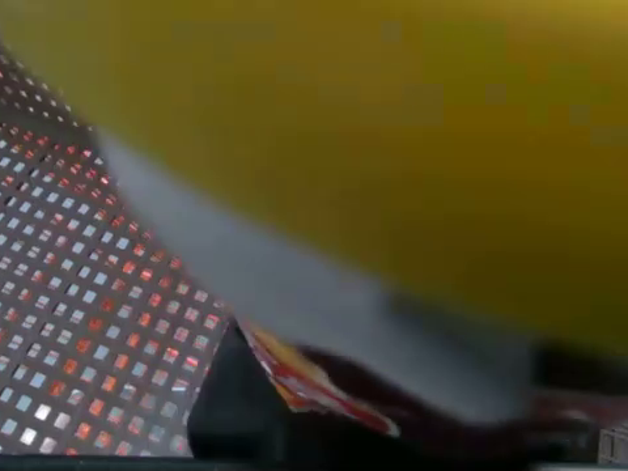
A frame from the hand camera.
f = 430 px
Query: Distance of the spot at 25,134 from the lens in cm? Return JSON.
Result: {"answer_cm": 26.7}
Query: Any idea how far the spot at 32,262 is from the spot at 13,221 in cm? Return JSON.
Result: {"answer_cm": 3.0}
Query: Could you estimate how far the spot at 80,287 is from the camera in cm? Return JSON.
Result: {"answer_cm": 22.5}
